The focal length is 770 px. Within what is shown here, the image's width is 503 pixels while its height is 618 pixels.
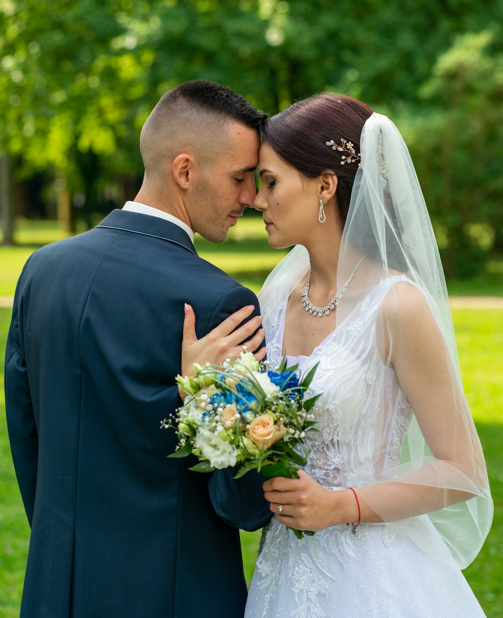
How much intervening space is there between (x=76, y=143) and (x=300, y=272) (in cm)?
2839

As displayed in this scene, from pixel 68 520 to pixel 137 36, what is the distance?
1642 cm

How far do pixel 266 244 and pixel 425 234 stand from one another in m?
32.2

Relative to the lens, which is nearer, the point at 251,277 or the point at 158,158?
the point at 158,158

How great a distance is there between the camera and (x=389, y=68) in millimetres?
17359

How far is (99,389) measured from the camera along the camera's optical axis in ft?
8.41

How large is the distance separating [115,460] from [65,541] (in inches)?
13.3

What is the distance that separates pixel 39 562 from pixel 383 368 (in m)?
1.42

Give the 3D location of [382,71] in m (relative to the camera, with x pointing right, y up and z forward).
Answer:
(2.92, 5.31, 17.25)

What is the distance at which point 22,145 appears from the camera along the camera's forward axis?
25031 millimetres

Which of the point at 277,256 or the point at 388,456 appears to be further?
the point at 277,256

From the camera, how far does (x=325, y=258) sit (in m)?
3.27

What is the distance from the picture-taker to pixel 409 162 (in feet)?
10.4

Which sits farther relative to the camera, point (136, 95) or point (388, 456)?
point (136, 95)

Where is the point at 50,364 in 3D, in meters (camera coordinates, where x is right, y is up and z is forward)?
(-0.69, -0.19, 2.65)

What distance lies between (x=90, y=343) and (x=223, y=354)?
449 mm

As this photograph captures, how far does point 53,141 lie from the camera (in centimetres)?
2933

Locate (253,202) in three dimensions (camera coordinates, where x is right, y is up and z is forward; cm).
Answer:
(1, 43, 310)

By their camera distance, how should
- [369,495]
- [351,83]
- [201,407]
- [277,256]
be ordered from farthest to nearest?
[277,256] > [351,83] > [369,495] > [201,407]

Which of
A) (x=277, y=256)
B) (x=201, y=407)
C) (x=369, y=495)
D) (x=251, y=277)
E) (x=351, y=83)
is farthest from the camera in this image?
(x=277, y=256)

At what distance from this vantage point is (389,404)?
9.59ft

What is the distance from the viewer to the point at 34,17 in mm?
20203

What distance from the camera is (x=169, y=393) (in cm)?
252
